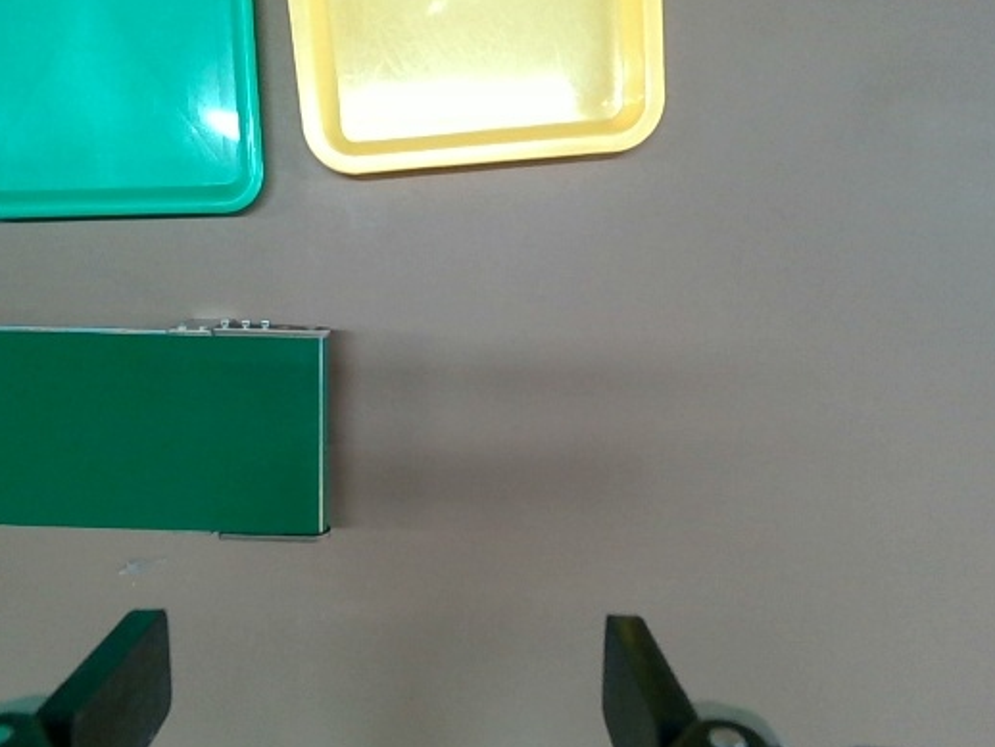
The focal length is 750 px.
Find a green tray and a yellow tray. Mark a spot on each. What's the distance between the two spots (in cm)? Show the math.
Green tray: at (81, 31), depth: about 55.3 cm
Yellow tray: at (473, 31), depth: about 55.4 cm
Gap across the image: about 29.4 cm
Depth gap = 55.4 - 55.3 = 0.1 cm
Total distance = sqrt(gap across the image^2 + depth gap^2) = sqrt(29.4^2 + 0.1^2) = 29.4 cm
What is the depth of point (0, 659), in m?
0.650
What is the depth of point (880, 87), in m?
0.559
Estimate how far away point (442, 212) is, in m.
0.578
